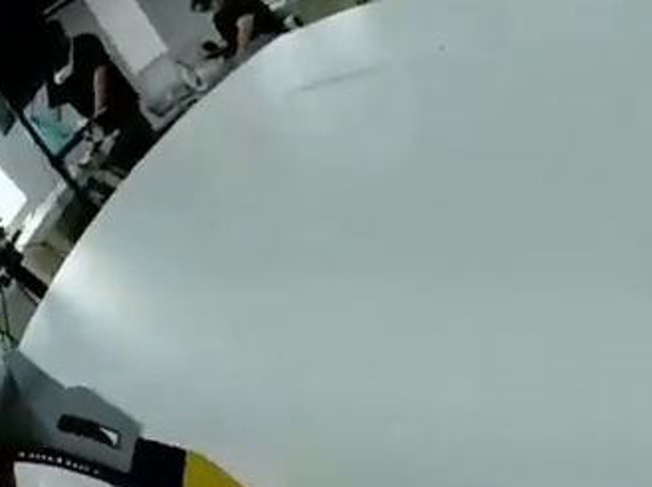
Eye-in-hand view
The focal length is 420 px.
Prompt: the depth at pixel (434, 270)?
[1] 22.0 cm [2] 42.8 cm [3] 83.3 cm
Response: 1

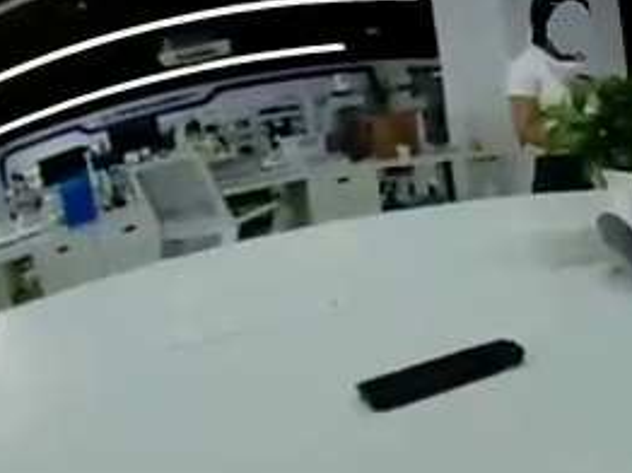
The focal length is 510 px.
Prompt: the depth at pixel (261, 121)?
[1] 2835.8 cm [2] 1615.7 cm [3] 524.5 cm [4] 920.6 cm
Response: 3

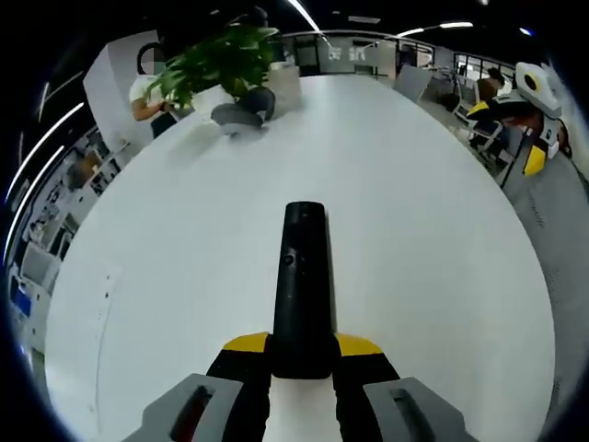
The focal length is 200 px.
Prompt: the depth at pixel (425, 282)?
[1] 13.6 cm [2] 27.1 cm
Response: 1

